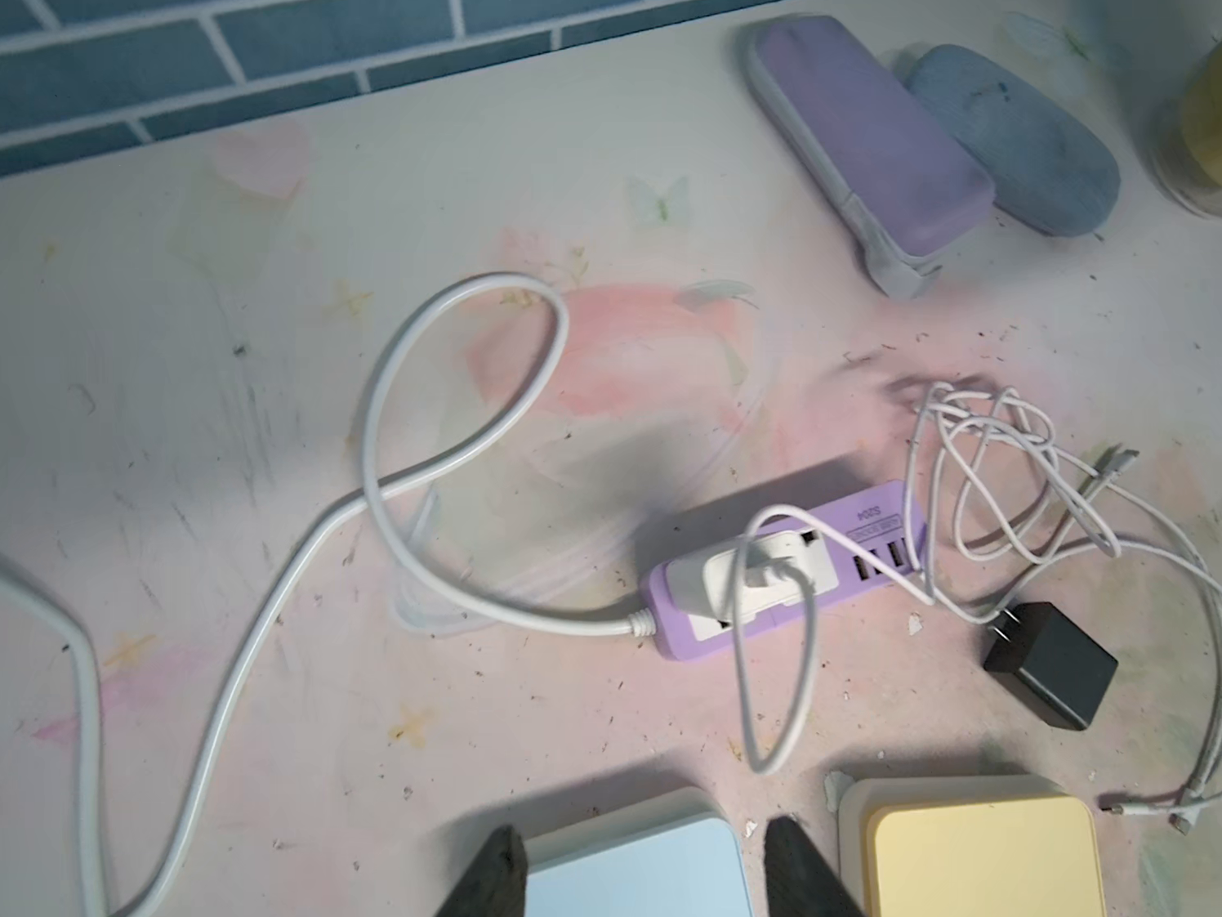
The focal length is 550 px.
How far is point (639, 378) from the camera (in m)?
0.320
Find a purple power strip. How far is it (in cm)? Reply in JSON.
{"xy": [866, 513], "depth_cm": 29.7}
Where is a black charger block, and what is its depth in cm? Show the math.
Location: (1045, 659)
Opposite edges: (1021, 700), (1081, 630)
Size in the image = sqrt((1081 - 1021)^2 + (700 - 630)^2) = 92 px
True size: about 5.1 cm
Depth = focal length * true size / size in the image = 550 * 5.1 / 92 = 30.5 cm
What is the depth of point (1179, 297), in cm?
39.6
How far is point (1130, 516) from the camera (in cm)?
35.9
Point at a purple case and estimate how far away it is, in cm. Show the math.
Location: (909, 190)
Opposite edges: (750, 38), (946, 244)
Size in the image = sqrt((946 - 750)^2 + (244 - 38)^2) = 284 px
True size: about 17.0 cm
Depth = focal length * true size / size in the image = 550 * 17.0 / 284 = 32.9 cm
